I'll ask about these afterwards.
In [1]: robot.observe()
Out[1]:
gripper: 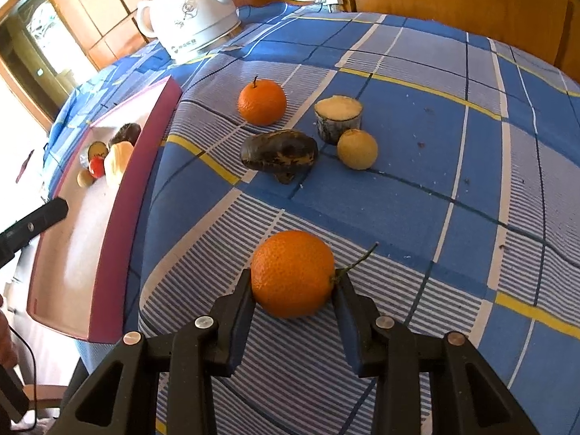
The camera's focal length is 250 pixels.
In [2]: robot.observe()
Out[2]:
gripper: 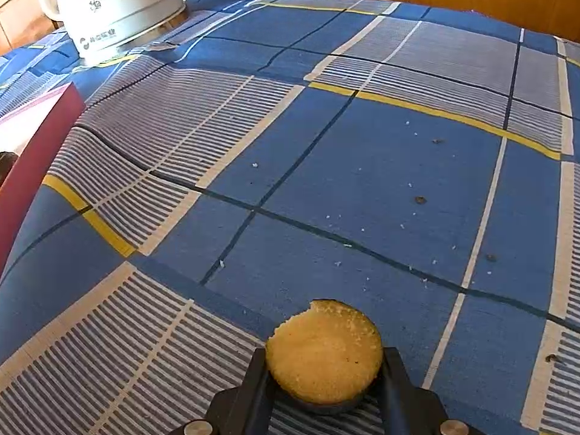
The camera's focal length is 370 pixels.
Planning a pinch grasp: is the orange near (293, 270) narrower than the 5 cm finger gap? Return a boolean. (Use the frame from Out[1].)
true
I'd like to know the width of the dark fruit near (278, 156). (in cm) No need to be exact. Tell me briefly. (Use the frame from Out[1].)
The real-world width of the dark fruit near (278, 156) is close to 3 cm.
